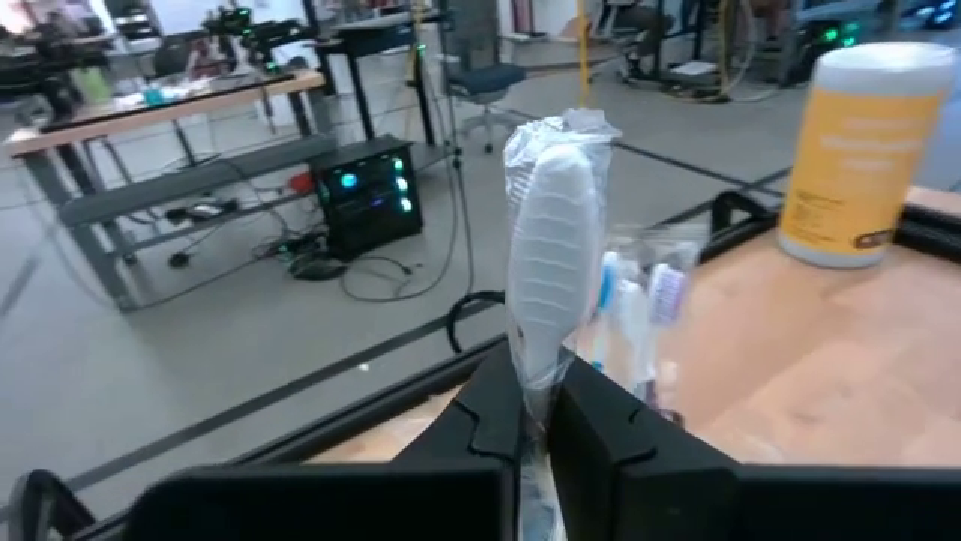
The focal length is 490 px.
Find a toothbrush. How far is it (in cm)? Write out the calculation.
Position in the image: (556, 242)
Edges: (507, 278), (597, 289)
Span in pixels = sqrt((597 - 507)^2 + (289 - 278)^2) = 91 px
Physical span: about 1.5 cm
Depth = focal length * physical span / span in pixels = 490 * 1.5 / 91 = 8.1 cm
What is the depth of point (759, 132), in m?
3.330
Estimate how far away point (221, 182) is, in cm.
229.0
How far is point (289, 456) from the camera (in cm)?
39.2
